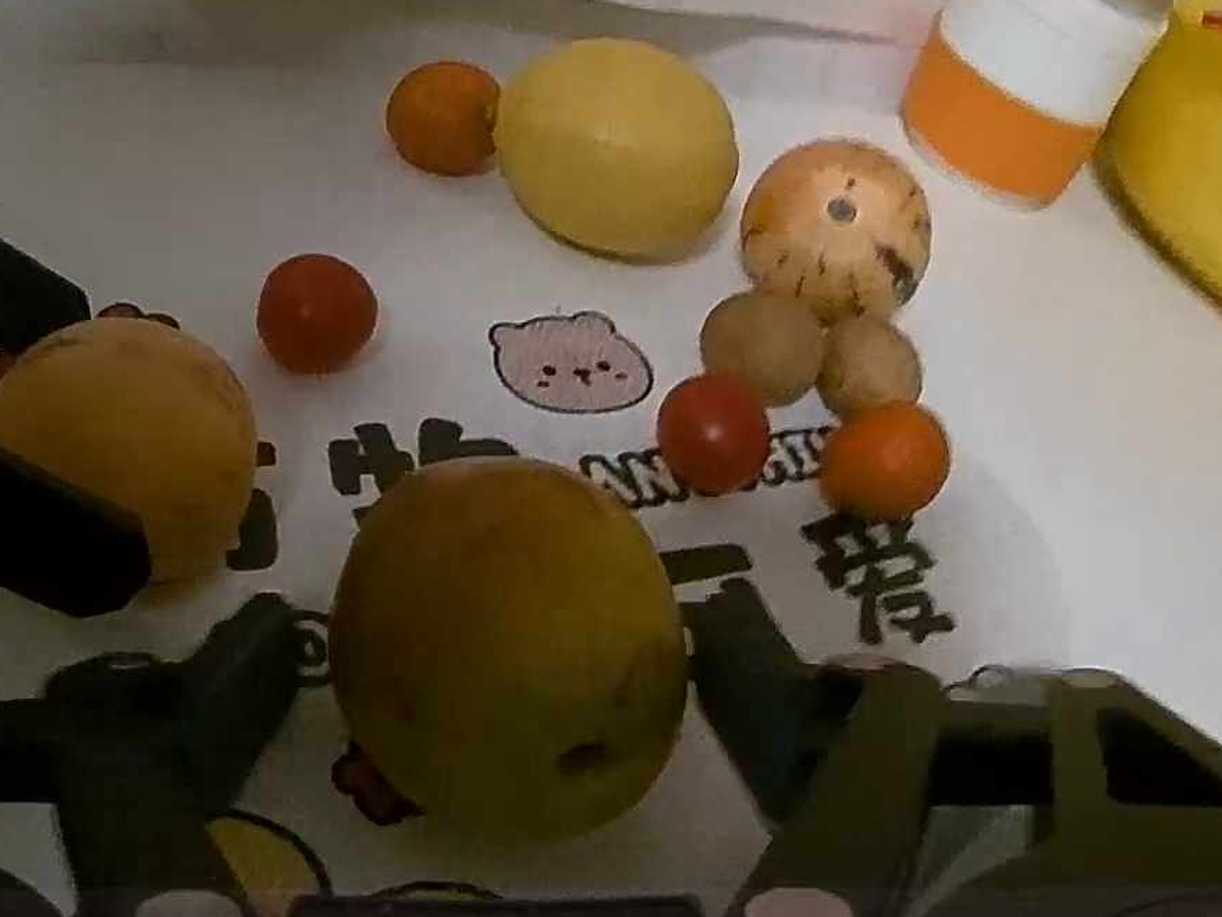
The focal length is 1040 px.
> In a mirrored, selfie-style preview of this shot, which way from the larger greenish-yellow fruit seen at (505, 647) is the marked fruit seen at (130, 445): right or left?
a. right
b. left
a
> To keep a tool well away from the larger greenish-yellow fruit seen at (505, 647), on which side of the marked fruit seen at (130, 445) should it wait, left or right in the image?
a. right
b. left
b
